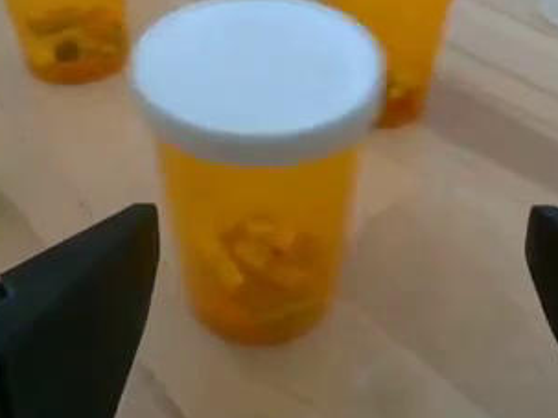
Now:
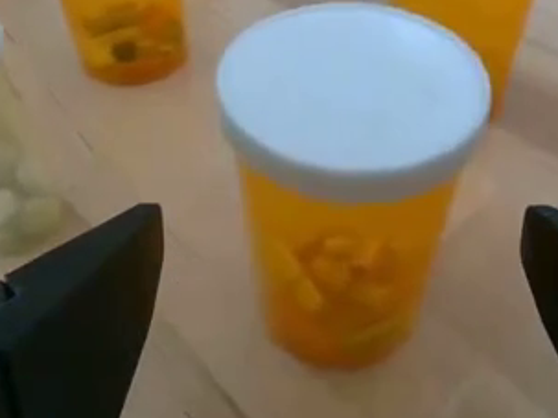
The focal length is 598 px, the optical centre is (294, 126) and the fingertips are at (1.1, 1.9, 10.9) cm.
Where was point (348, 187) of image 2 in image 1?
[252, 151]
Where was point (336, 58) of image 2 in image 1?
[247, 40]
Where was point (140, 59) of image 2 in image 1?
[82, 60]
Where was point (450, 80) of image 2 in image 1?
[344, 57]
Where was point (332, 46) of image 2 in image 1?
[245, 31]
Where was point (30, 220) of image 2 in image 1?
out of view
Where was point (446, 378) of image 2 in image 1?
[360, 354]
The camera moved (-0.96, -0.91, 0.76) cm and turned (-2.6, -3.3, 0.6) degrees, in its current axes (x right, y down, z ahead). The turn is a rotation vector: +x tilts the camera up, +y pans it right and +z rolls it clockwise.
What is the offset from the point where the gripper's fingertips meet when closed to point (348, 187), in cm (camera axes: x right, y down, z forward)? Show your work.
In image 1: (252, 151)
Lens distortion: small
Corrected for the turn = (252, 151) rotated by (2.6, 3.3, -0.6) degrees = (287, 124)
Shift in y = 124 − 187 = -63 px
Pixels from centre = 124 − 126 = -2 px
Depth = (focal length × move down − pixels from centre × move ahead) / shift = (598 × (-0.91) − (-2) × 0.76) / (-63) = (-544.18 − (-1.52)) / (-63) = -542.66 / (-63) = 8.6 cm
Right of the camera = (x − centre x) × depth / focal length = (348 − 294) × 8.6 / 598 = 0.8 cm
Down from the camera = (y − centre y) × depth / focal length = (187 − 126) × 8.6 / 598 = 0.9 cm
Offset = (right, down, depth) − fingertips = (0.8, 0.9, 8.6) − (1.1, 1.9, 10.9) = (-0.3, -1.0, -2.3) cm
If I closed now, would that point be between the fingertips? maybe
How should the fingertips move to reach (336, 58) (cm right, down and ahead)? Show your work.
In image 1: (247, 40)
Lens distortion: small
Corrected for the turn = (247, 40) rotated by (2.6, 3.3, -0.6) degrees = (280, 13)
Shift in x = 280 − 336 = -56 px
Pixels from centre = 280 − 294 = -14 px
Depth = (focal length × move right − pixels from centre × move ahead) / shift = (598 × (-0.96) − (-14) × 0.76) / (-56) = (-574.08 − (-10.64)) / (-56) = -563.44 / (-56) = 10.1 cm
Right of the camera = (x − centre x) × depth / focal length = (336 − 294) × 10.1 / 598 = 0.7 cm
Down from the camera = (y − centre y) × depth / focal length = (58 − 126) × 10.1 / 598 = -1.1 cm
Offset = (right, down, depth) − fingertips = (0.7, -1.1, 10.1) − (1.1, 1.9, 10.9) = (-0.4, -3.0, -0.8) cm
If I closed now, would that point be between the fingertips? no
